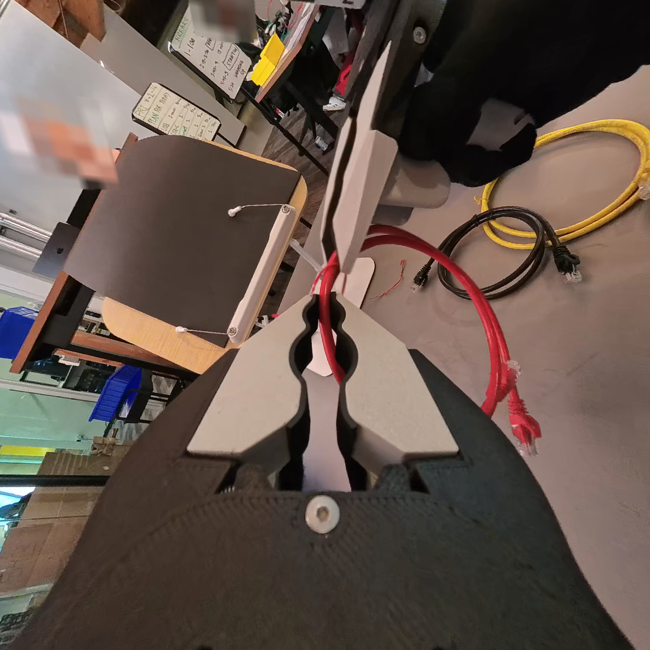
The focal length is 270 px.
The distance from the camera to the spot at pixel (513, 183) is 0.34 metres.
For the spot at pixel (534, 463) versus the spot at pixel (43, 214), the deeper object is the spot at pixel (43, 214).
The estimated distance from the spot at pixel (235, 353) to the spot at pixel (43, 214) is 4.77 metres.
